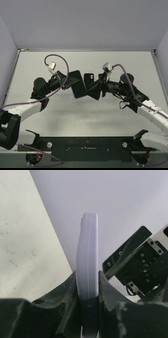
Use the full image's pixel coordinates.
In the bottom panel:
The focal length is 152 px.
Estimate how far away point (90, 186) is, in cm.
71.8
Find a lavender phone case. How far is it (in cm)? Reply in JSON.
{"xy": [87, 247], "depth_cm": 8.9}
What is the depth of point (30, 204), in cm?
59.0
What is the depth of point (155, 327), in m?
0.03
